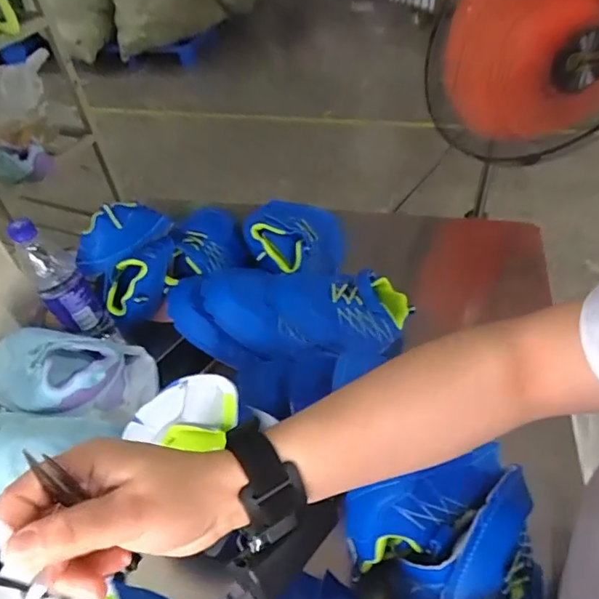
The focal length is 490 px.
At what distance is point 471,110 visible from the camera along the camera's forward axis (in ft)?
3.32

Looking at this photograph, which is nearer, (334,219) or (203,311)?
(203,311)

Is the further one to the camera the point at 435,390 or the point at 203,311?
the point at 203,311

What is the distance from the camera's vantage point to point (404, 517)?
1.335ft

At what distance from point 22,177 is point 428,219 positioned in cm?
84.7

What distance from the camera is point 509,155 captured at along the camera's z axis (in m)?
1.07

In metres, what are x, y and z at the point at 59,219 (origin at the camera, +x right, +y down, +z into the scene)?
(-0.747, -0.244, 1.627)

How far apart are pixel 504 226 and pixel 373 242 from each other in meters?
0.25

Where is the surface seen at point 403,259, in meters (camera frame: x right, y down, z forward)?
(0.219, -0.079, 1.033)

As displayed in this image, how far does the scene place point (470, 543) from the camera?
377mm

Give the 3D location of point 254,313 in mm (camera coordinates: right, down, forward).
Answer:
(-62, 22, 697)

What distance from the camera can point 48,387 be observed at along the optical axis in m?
0.61

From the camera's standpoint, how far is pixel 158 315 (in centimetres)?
82.3

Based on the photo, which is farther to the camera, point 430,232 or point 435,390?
point 430,232

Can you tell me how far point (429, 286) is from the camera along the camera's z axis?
1.08 m

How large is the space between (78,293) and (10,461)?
25.2 cm

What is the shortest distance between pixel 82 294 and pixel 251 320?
241 millimetres

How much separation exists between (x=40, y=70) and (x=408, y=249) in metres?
1.02

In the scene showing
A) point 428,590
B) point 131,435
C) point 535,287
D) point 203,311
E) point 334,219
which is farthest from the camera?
point 535,287

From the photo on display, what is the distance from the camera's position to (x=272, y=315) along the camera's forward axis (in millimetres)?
699

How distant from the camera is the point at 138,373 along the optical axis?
0.73 metres

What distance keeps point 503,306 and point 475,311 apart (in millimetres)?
63

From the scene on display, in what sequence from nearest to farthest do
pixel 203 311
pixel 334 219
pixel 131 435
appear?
1. pixel 131 435
2. pixel 203 311
3. pixel 334 219
